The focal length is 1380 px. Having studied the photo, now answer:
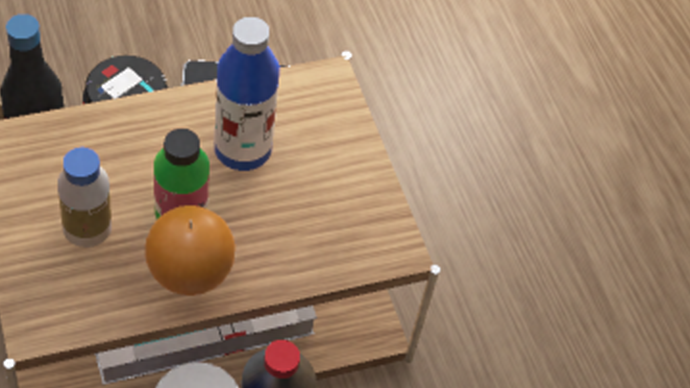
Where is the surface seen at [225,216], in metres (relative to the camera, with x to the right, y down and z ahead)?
(-0.106, 0.020, 1.218)

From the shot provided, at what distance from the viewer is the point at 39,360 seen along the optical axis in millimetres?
1125

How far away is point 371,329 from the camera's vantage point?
4.398ft

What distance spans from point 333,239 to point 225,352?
6.93 inches

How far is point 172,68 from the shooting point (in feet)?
4.990

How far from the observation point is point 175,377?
115.2cm

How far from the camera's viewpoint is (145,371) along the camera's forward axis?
1.285 metres

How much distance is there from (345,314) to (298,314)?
0.061 metres

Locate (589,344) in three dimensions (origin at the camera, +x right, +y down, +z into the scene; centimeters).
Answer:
(23.8, 14.8, 137.6)

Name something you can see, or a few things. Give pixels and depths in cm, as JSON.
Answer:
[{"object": "bottle", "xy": [246, 97], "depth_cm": 115.9}]

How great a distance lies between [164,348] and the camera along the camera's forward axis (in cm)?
126.8

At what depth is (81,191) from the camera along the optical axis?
112.2 centimetres

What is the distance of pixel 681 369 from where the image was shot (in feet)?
4.498
